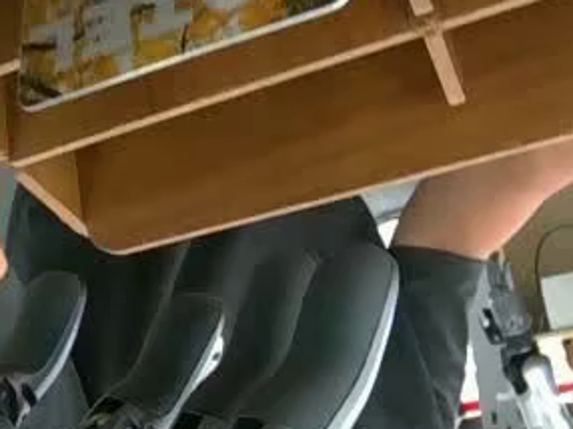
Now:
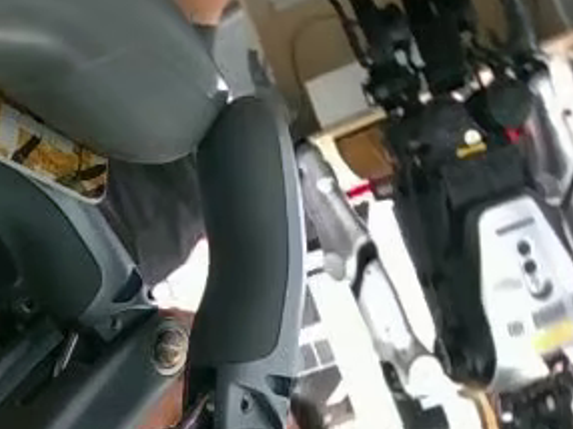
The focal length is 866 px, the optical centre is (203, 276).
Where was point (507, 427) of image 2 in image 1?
out of view
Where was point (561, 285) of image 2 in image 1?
out of view
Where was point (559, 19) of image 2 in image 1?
out of view
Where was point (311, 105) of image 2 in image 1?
[544, 305]
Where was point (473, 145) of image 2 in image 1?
out of view
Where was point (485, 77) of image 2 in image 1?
out of view
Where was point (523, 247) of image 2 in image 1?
out of view
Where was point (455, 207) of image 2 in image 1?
out of view
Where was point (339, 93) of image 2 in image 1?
out of view
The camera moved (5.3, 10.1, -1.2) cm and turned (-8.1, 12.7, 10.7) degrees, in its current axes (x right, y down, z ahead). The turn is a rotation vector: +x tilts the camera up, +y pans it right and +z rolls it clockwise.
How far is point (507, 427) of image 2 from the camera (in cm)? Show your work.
In image 1: out of view, so can't triangulate
Depth ≈ 190.1 cm
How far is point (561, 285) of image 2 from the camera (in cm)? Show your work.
In image 1: out of view, so can't triangulate
Depth ≈ 183.2 cm
